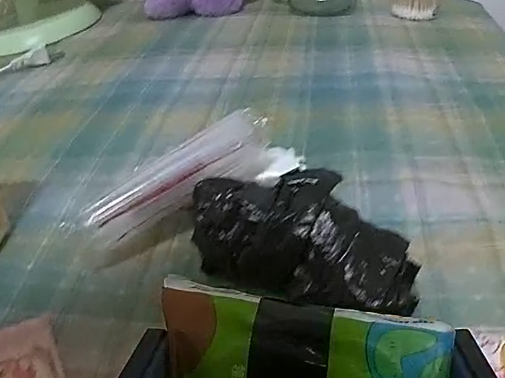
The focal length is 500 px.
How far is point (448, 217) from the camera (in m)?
0.250
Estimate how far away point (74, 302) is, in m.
0.209
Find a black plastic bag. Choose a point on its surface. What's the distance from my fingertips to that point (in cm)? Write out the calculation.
Where the fingertips would meet: at (311, 349), depth ≈ 12.9 cm
Black plastic bag: at (291, 240), depth ≈ 19.5 cm
Forward = object depth − fingertip depth = 19.5 − 12.9 = 6.6 cm
Right of the fingertips ≈ -0.7 cm
Down from the fingertips ≈ -2.5 cm
Total distance = √(forward² + right² + down²) = √(6.6² + (-0.7)² + (-2.5)²) = 7.1 cm
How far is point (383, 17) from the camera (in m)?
0.534
